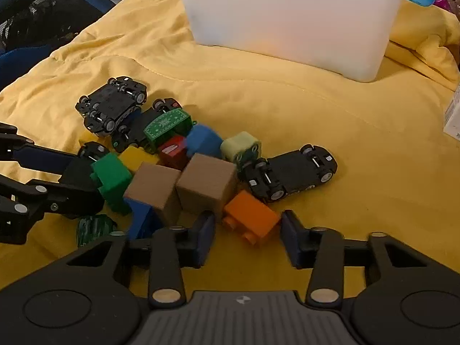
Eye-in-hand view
Give the depth of the single overturned car relative to the camera. Measure in inches. A rough figure will do. Spell it out. -> seven inches
How far does the white plastic bin lie from the point of view of this shot? Measure in inches. A rough figure will do. Spell it out. -> nine inches
Could you tell me how far apart the single overturned car near [289, 172] and the orange block near [251, 219] really are? Measure in inches. A rough figure will do. Spell it out. -> two inches
What's the depth of the orange block in this frame? Measure in inches. A rough figure will do. Spell it out. -> six inches
